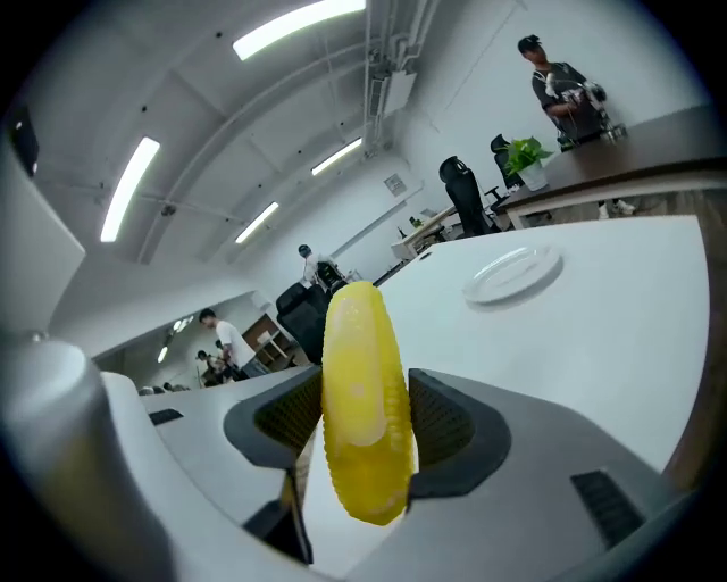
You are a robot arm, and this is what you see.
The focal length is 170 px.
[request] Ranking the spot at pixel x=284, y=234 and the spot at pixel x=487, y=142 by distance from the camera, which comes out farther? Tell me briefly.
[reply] Probably the spot at pixel x=284, y=234.
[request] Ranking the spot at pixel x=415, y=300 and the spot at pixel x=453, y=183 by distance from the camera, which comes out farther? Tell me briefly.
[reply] Probably the spot at pixel x=453, y=183.
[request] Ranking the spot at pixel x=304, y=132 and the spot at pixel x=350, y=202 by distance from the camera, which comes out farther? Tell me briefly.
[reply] Probably the spot at pixel x=350, y=202.
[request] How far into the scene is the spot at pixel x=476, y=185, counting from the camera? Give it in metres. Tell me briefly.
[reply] Somewhere near 1.27 m.
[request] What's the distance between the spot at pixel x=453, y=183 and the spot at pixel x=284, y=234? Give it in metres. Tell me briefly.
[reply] The distance is about 4.64 m.
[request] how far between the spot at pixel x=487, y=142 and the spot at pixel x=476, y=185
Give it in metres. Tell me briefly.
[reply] About 1.72 m, straight-line.
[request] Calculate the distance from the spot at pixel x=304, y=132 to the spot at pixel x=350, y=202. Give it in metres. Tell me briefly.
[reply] They're about 2.17 m apart.
